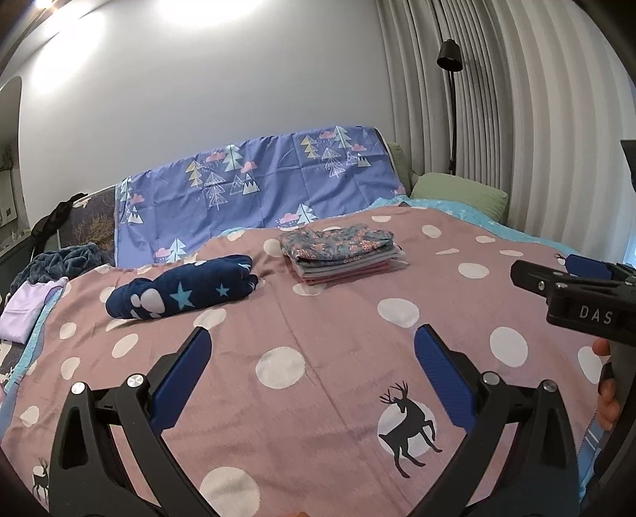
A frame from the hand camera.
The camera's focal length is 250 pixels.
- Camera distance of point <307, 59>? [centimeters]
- 112.9 centimeters
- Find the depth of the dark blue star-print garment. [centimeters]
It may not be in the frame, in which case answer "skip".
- 46.5 centimeters
